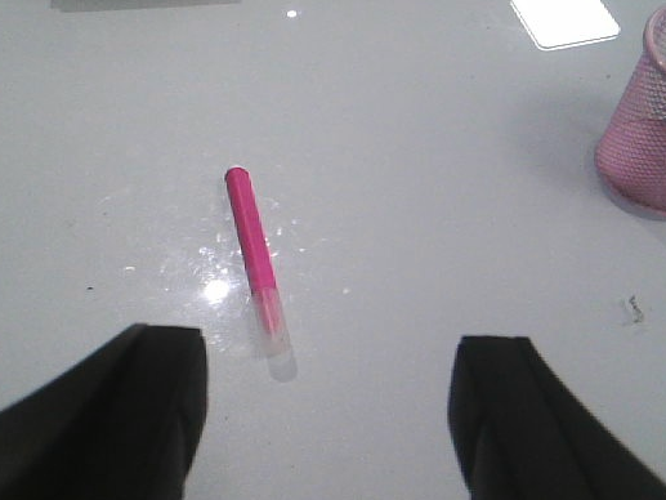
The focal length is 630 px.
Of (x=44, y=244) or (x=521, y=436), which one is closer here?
(x=521, y=436)

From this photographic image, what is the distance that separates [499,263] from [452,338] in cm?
5.9

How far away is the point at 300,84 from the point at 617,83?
0.762 ft

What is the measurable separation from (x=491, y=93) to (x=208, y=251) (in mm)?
235

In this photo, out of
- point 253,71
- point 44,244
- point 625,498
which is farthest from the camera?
point 253,71

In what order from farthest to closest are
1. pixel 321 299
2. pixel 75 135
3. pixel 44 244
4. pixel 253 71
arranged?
pixel 253 71 > pixel 75 135 > pixel 44 244 > pixel 321 299

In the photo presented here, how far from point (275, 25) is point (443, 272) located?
0.261 m

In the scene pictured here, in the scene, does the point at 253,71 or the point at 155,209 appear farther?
the point at 253,71

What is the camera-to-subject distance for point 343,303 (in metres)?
0.367

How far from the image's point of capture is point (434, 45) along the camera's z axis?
0.489 m

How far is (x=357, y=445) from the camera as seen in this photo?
32.3 centimetres

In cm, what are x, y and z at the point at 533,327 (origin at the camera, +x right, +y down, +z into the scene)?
(11.3, 4.4, 35.7)

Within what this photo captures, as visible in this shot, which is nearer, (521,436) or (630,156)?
(521,436)

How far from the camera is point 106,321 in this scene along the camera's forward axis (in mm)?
365

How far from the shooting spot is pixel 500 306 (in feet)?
1.196

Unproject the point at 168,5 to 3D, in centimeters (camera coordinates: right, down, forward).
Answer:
(-13.8, -20.4, 52.4)

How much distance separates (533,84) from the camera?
463 millimetres

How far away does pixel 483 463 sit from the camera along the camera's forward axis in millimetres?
92

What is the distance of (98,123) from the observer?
17.77 inches

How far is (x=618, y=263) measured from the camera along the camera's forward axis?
1.240 ft

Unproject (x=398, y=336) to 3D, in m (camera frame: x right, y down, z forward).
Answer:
(0.037, 0.049, 0.356)

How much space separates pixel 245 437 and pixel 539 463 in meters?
0.265

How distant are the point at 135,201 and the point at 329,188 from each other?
126 millimetres
